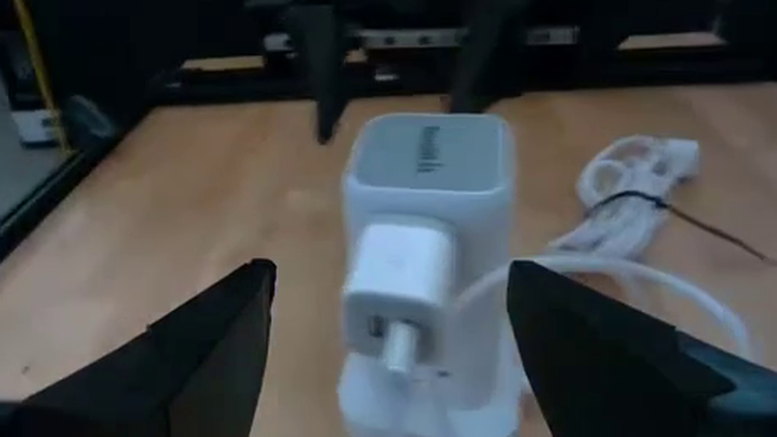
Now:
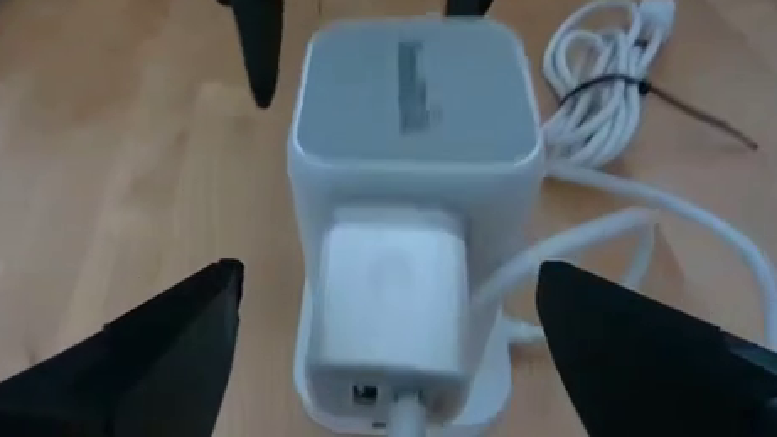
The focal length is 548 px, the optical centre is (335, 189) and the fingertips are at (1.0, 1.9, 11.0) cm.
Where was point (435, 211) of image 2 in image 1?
[432, 220]
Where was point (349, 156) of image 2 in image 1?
[382, 184]
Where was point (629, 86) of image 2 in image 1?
[645, 202]
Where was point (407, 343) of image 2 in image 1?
[404, 286]
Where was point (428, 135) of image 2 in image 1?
[434, 175]
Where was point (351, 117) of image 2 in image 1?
[385, 161]
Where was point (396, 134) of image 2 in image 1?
[413, 173]
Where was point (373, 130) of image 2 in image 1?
[398, 171]
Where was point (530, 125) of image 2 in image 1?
[496, 169]
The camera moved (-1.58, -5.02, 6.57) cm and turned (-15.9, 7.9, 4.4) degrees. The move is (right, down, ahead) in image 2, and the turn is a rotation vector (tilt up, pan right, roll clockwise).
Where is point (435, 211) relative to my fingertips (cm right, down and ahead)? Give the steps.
Same point in image 1: (432, 220)
Lens distortion: small
Corrected for the turn = (432, 220) rotated by (15.9, -7.9, -4.4) degrees = (353, 62)
Shift in y = 62 - 211 = -149 px
Pixels from centre = 62 - 189 = -127 px
Depth = (focal length * move down - pixels from centre * move ahead) / shift = (548 * (-5.02) - (-127) * 6.57) / (-149) = (-2750.96 - (-834.39)) / (-149) = -1916.57 / (-149) = 12.9 cm
Right of the camera = (x - centre x) * depth / focal length = (435 - 335) * 12.9 / 548 = 2.4 cm
Down from the camera = (y - centre y) * depth / focal length = (211 - 189) * 12.9 / 548 = 0.5 cm
From the fingertips = (right, down, depth) - fingertips = (2.4, 0.5, 12.9) - (1.0, 1.9, 11.0) = (1.4, -1.4, 1.9) cm
Between the fingers? no
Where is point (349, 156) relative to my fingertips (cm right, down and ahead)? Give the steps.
Same point in image 1: (382, 184)
Lens distortion: small
Corrected for the turn = (382, 184) rotated by (15.9, -7.9, -4.4) degrees = (300, 27)
Shift in y = 27 - 156 = -129 px
Pixels from centre = 27 - 189 = -162 px
Depth = (focal length * move down - pixels from centre * move ahead) / shift = (548 * (-5.02) - (-162) * 6.57) / (-129) = (-2750.96 - (-1064.34)) / (-129) = -1686.62 / (-129) = 13.1 cm
Right of the camera = (x - centre x) * depth / focal length = (349 - 335) * 13.1 / 548 = 0.3 cm
Down from the camera = (y - centre y) * depth / focal length = (156 - 189) * 13.1 / 548 = -0.8 cm
From the fingertips = (right, down, depth) - fingertips = (0.3, -0.8, 13.1) - (1.0, 1.9, 11.0) = (-0.7, -2.7, 2.1) cm
Between the fingers? no
